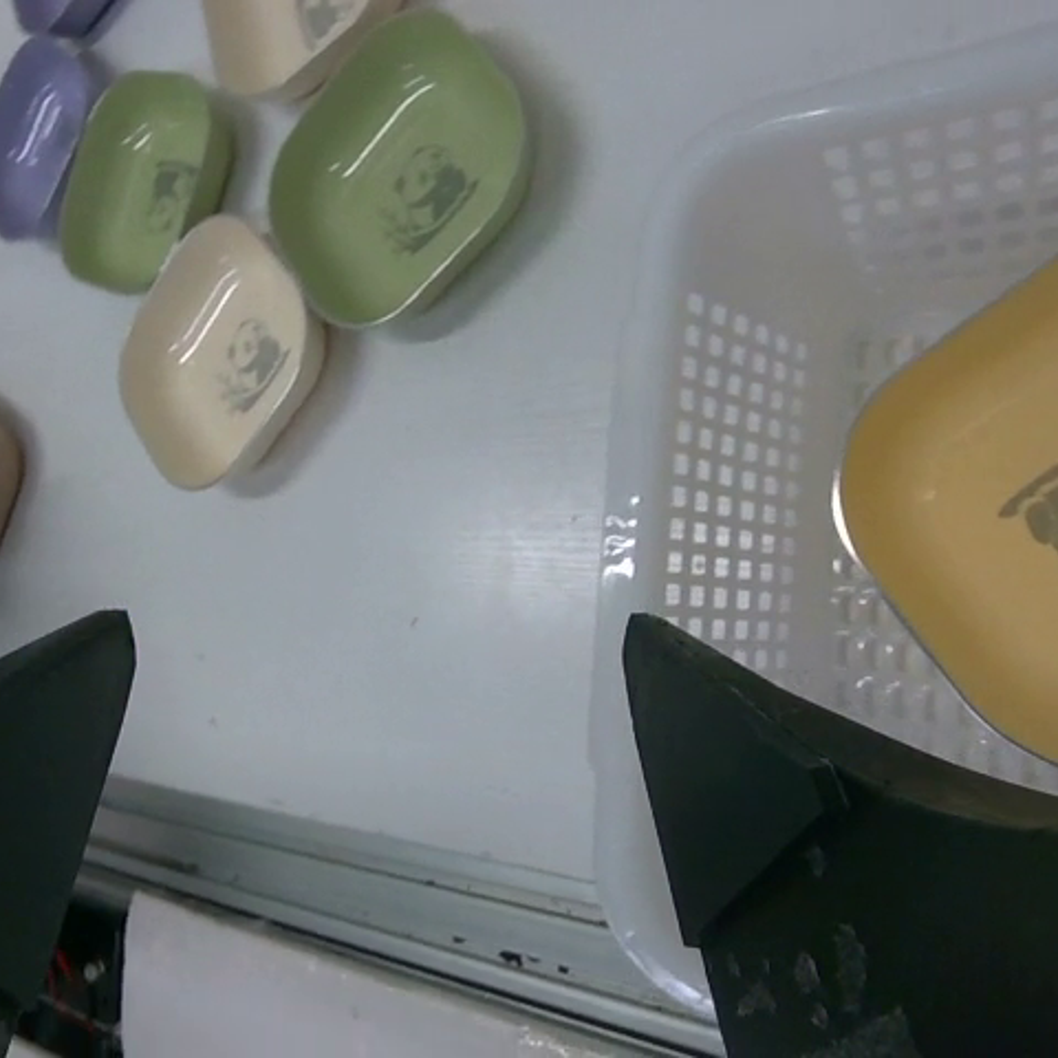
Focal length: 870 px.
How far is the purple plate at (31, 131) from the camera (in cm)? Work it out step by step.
Actual size ≈ 14.9 cm
Opposite edges: (0, 234), (59, 47)
Size in pixels = √((59 − 0)² + (234 − 47)²) = 196 px
Distance = focal length × actual size / size in pixels = 870 × 14.9 / 196 = 66.1 cm
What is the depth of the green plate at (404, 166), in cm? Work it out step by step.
Actual size ≈ 14.4 cm
Opposite edges: (300, 276), (496, 68)
Size in pixels = √((496 − 300)² + (276 − 68)²) = 286 px
Distance = focal length × actual size / size in pixels = 870 × 14.4 / 286 = 43.8 cm
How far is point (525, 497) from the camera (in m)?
0.41
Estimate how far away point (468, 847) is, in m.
0.41
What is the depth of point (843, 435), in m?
0.33
